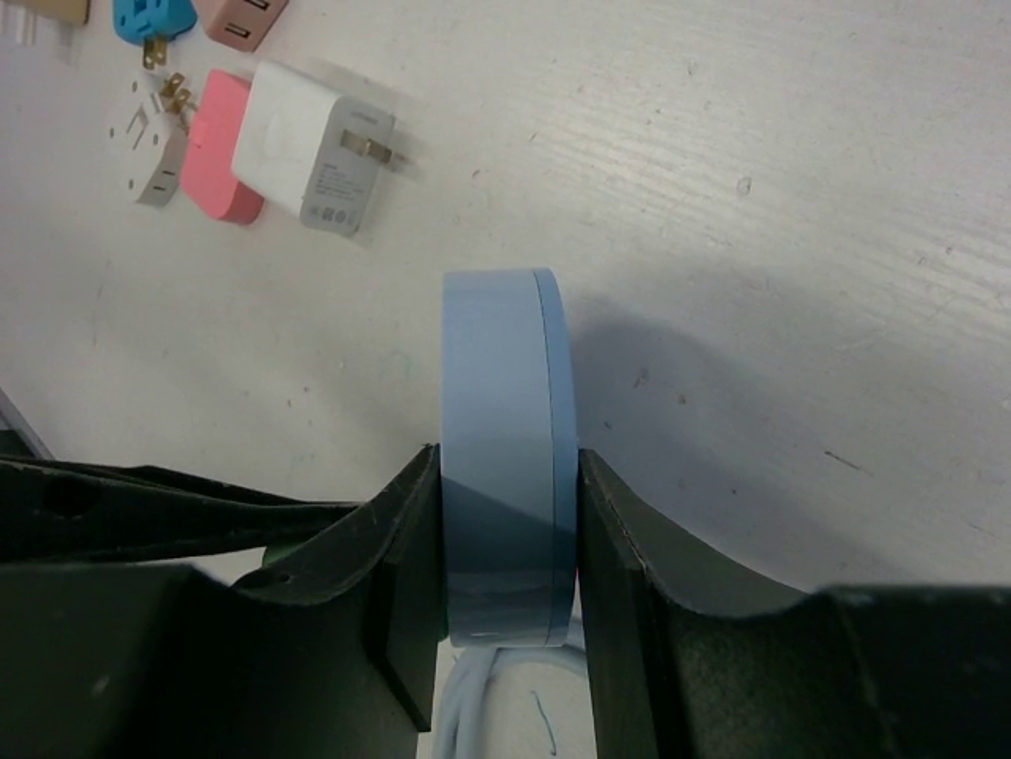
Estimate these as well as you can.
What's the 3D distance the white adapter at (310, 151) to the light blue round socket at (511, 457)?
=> Approximately 177 mm
